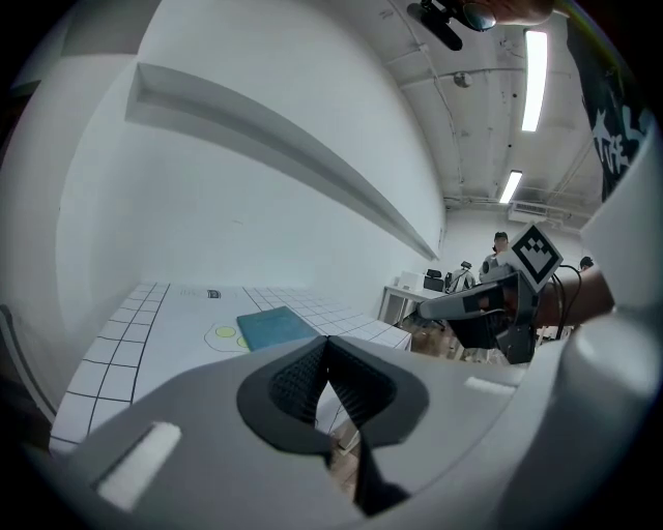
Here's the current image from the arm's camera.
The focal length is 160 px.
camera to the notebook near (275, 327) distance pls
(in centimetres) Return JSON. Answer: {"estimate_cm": 35.1}
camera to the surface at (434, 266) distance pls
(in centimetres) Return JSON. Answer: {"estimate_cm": 397.6}
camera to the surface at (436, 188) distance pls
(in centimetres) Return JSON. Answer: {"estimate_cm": 262.6}
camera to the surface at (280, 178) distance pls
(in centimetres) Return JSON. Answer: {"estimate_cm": 65.8}
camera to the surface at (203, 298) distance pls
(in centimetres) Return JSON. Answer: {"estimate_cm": 42.1}
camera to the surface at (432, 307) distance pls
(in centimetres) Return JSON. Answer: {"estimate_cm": 16.9}
